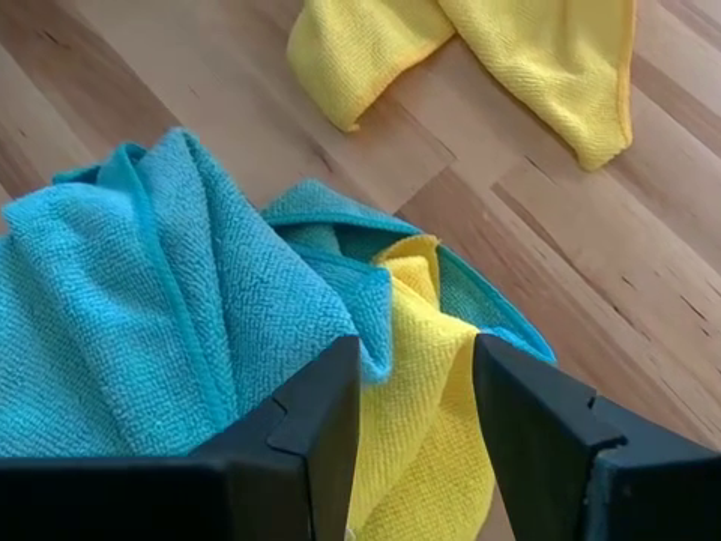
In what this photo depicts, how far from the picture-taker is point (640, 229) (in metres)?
0.218

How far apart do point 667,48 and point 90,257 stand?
27.6cm

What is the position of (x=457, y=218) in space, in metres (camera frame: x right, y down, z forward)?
(0.045, -0.024, 0.226)

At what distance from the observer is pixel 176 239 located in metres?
0.167

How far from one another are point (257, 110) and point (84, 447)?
0.169m

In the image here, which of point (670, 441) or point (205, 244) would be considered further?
point (205, 244)

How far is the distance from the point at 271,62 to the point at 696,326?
23.9cm

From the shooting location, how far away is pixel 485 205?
0.743 ft

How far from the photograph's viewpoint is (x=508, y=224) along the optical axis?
0.223 metres

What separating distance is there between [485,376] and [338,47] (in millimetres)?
181

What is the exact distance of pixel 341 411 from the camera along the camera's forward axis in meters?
0.077

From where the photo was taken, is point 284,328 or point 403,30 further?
point 403,30

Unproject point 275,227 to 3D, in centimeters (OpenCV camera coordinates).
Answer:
(-3.6, -1.8, 21.1)

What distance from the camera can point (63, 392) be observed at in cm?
16.5

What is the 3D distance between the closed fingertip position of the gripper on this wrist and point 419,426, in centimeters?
6.0

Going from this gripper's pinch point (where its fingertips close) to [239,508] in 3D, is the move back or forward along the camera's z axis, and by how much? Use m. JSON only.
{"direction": "back", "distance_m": 0.071}

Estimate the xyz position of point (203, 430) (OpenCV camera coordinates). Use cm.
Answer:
(-4.8, 4.9, 14.9)

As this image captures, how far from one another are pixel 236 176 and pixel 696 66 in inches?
9.19

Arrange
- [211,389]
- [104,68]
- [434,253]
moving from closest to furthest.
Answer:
[211,389]
[434,253]
[104,68]

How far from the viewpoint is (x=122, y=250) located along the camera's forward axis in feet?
0.539

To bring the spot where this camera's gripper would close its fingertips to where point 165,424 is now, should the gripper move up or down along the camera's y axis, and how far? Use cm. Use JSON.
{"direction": "down", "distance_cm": 2.8}

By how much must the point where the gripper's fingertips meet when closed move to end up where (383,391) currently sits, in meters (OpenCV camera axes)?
(-0.007, 0.021, 0.049)

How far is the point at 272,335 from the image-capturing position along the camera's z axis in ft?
0.512

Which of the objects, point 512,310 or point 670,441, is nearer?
point 670,441

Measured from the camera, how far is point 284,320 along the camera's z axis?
0.157 metres

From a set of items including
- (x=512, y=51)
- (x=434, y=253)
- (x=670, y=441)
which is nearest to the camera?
(x=670, y=441)

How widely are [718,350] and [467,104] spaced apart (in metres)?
0.159
